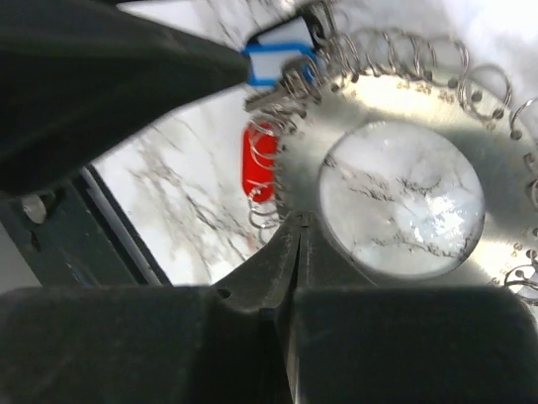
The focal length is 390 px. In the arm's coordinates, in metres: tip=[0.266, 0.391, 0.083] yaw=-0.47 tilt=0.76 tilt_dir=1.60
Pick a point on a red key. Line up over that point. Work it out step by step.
Red key: pixel (258, 144)
Spot straight below the gripper: (357, 180)
Gap right in the picture: about -0.059 m
Gap up in the picture: about 0.017 m
Picture right, in the arm's axes = (cos(yaw), sin(yaw)) = (cos(-0.47), sin(-0.47)) = (0.892, -0.453)
Picture up, in the arm's axes = (-sin(yaw), cos(yaw)) = (0.453, 0.892)
Move = gap right * picture right + gap up * picture up = -0.059 * (0.892, -0.453) + 0.017 * (0.453, 0.892) = (-0.045, 0.042) m
New position = tip + move = (0.266, 0.391) + (-0.045, 0.042) = (0.221, 0.433) m
Length of the move = sqrt((-0.045)^2 + 0.042^2) = 0.062 m
Already lined up (within 0.02 m)? 0.062 >= 0.02, so no
